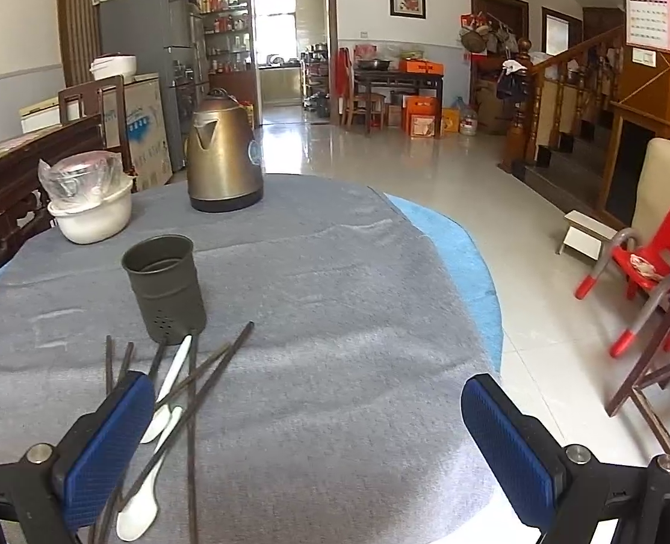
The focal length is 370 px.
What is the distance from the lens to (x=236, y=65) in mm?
4079

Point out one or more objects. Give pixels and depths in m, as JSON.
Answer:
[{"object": "white bowl", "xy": [92, 215], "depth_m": 0.557}, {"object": "brass-coloured kettle", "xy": [222, 160], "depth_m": 0.648}, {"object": "dark metal cup", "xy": [165, 289], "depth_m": 0.355}]

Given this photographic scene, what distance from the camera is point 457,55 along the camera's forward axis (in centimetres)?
414.8

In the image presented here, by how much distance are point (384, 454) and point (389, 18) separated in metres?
4.95

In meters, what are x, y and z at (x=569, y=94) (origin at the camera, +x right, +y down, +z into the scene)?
(2.104, -1.533, 2.507)

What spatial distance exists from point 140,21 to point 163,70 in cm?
50.2

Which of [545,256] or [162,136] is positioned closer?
[545,256]

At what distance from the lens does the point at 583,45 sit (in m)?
2.21

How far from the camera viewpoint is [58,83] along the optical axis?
179.0 cm

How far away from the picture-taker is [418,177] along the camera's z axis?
9.027 feet

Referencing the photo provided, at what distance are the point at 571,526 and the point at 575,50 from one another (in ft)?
11.76

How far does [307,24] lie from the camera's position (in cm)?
406.8

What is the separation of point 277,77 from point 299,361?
5016 millimetres

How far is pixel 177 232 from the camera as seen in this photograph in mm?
623

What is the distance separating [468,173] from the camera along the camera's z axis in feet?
9.57

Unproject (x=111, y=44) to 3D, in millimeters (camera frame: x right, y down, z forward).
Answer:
(-1808, -1901, 2224)

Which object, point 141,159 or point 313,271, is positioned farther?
point 141,159

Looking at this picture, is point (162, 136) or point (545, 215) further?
point (162, 136)
